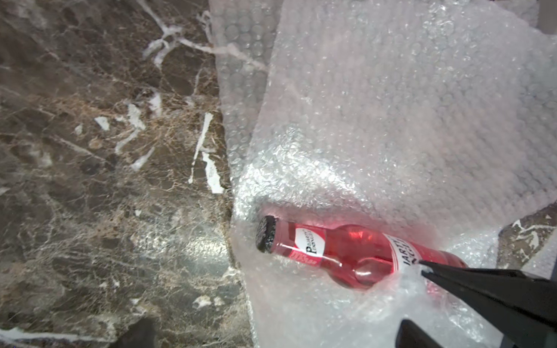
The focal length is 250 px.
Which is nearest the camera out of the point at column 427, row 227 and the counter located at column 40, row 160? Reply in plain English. Comparing the point at column 427, row 227 with the counter located at column 40, row 160, the nearer to the camera is the counter located at column 40, row 160.
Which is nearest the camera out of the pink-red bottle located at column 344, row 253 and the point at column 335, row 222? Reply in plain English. Comparing the pink-red bottle located at column 344, row 253 with the point at column 335, row 222, the nearer to the camera is the pink-red bottle located at column 344, row 253.
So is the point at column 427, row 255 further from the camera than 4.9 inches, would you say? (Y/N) Y
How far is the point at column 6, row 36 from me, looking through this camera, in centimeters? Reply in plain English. The distance between the lens and the point at column 6, row 36 is 16.3 centimeters.
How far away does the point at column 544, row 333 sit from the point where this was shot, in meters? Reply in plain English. The point at column 544, row 333 appears at a camera distance of 0.148 meters.
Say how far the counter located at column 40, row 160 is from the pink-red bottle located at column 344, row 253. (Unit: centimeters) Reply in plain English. From the counter located at column 40, row 160 to the pink-red bottle located at column 344, row 253 it is 23.5 centimeters.
